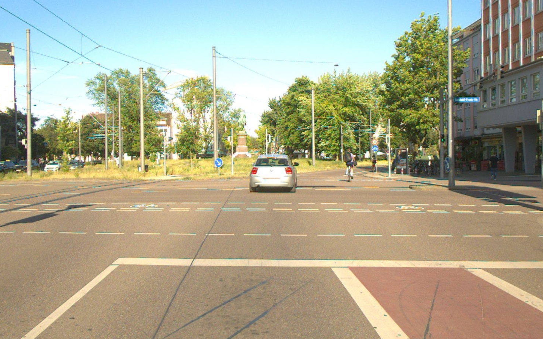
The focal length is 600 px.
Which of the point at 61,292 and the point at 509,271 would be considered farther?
the point at 509,271

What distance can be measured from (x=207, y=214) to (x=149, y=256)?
574 cm

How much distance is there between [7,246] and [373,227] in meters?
6.94

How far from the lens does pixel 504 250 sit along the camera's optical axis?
31.8 feet

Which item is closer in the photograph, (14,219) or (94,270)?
(94,270)

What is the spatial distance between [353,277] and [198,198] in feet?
40.8

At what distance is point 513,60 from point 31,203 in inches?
1672

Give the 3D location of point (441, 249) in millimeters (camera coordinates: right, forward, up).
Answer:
(2751, 9720, -1241)

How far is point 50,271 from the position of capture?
769 cm

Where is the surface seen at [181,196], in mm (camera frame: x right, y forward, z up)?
(-3038, 20217, -884)

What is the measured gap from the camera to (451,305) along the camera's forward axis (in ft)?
20.3

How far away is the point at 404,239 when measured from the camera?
432 inches

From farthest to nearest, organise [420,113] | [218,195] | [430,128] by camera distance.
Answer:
[430,128], [420,113], [218,195]

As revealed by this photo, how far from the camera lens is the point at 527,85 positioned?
151 ft

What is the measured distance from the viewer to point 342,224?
42.1 ft

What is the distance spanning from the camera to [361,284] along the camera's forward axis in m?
7.15

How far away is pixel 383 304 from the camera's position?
6282mm

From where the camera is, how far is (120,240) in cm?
1022

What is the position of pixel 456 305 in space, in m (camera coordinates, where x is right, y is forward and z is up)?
(1.89, 6.13, -1.33)

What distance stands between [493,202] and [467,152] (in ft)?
175

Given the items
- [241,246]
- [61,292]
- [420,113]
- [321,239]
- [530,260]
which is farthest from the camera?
[420,113]

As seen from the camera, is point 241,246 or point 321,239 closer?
point 241,246

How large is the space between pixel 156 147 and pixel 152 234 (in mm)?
56785
